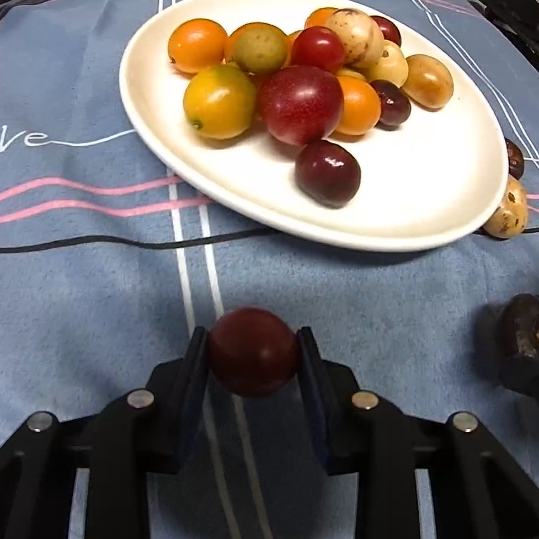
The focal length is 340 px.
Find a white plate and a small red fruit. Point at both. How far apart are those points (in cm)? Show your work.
White plate: at (444, 208), depth ≈ 16.6 cm
Small red fruit: at (254, 351), depth ≈ 10.3 cm
Difference across the image ≈ 12.0 cm
Depth difference = 16.6 - 10.3 = 6.3 cm
Total distance = √(difference across the image² + depth difference²) = √(12.0² + 6.3²) = 13.6 cm
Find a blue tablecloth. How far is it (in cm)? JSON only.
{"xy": [3, 313], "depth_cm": 12.8}
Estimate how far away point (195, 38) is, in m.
0.17
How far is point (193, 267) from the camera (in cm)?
15.5
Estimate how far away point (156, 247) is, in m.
0.16
